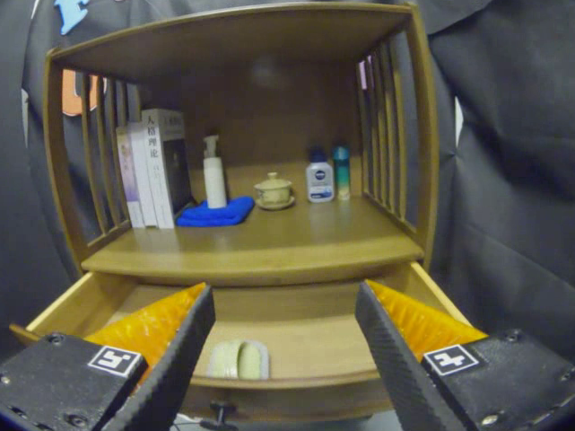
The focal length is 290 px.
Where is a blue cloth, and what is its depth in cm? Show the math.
Location: (199, 217)
Opposite edges: (177, 218), (251, 209)
Size in pixels = sqrt((251 - 177)^2 + (218 - 209)^2) = 75 px
Actual size: about 16.0 cm
Depth = focal length * actual size / size in pixels = 290 * 16.0 / 75 = 61.9 cm
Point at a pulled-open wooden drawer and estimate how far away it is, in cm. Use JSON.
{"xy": [319, 350], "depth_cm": 32.0}
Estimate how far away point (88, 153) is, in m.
0.42
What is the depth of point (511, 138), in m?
0.63
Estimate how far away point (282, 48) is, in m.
0.51
